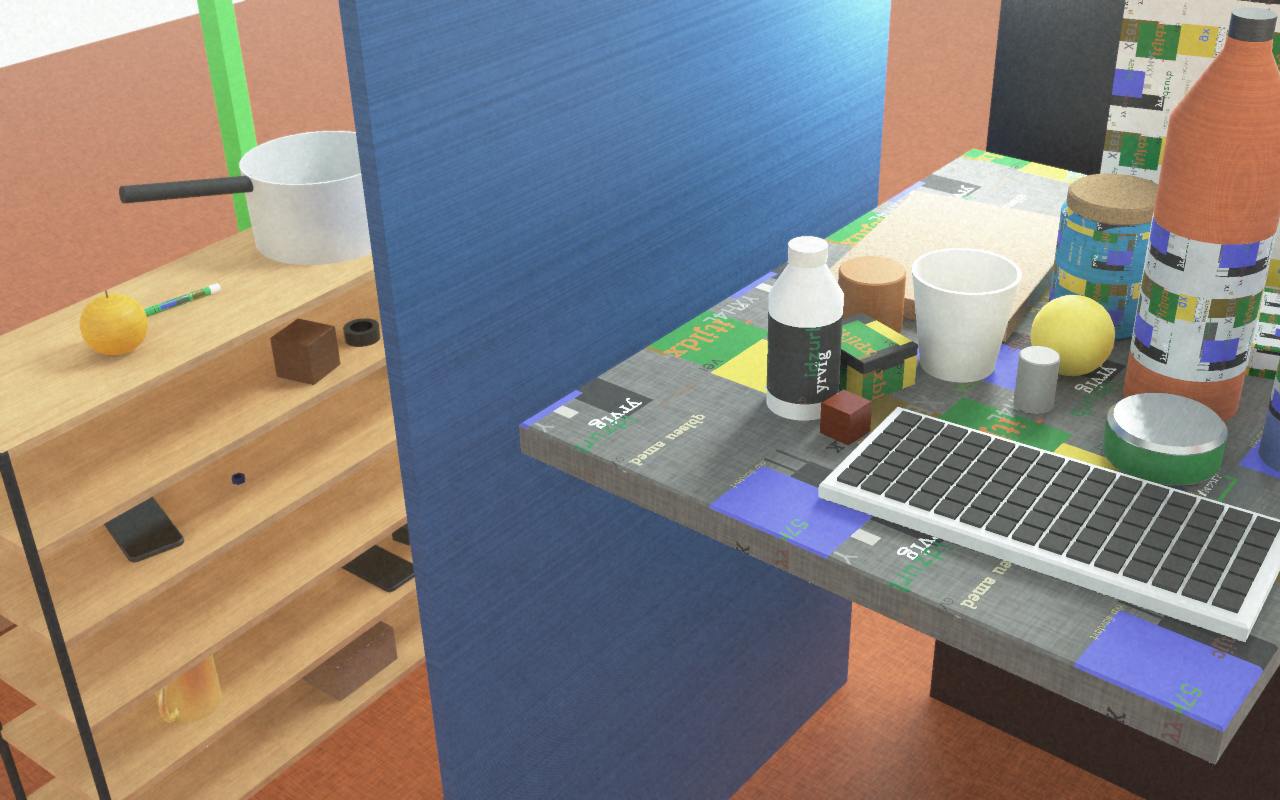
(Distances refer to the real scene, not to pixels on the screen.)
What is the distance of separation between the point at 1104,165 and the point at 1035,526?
47.2 centimetres

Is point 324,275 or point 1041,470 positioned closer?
point 1041,470

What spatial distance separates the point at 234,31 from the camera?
251.7 cm

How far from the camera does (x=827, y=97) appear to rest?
5.257ft

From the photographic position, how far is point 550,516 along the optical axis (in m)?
1.44

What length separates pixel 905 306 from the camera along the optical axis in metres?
1.28

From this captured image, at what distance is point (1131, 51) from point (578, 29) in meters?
0.48

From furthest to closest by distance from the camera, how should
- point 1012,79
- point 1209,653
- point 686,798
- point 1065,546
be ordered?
point 686,798 > point 1012,79 > point 1065,546 > point 1209,653

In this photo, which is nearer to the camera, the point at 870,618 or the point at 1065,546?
the point at 1065,546

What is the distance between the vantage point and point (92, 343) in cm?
166.8

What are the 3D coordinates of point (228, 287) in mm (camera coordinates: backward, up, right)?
(-1852, 146, -532)

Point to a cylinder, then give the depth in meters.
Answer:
(874, 289), 1.221 meters

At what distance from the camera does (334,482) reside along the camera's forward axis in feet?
6.39

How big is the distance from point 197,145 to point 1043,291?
3437 mm

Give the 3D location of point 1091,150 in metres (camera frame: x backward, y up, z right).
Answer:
(-1.613, 0.281, 0.509)

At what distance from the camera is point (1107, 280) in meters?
1.21

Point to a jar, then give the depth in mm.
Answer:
[1105, 244], 1190 mm

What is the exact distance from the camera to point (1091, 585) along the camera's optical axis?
3.093 ft

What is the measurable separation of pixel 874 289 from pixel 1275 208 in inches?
12.69
